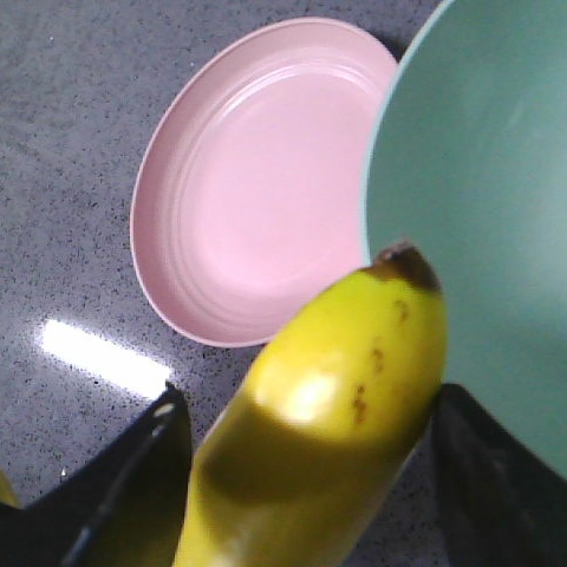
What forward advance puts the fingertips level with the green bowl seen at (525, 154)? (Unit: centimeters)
13.8 centimeters.
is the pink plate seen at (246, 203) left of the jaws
Yes.
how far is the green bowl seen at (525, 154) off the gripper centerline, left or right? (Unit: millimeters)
Right by 91 millimeters.
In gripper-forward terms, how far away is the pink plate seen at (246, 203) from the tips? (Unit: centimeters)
24.8 centimeters.
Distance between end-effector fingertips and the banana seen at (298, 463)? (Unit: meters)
0.015 meters.
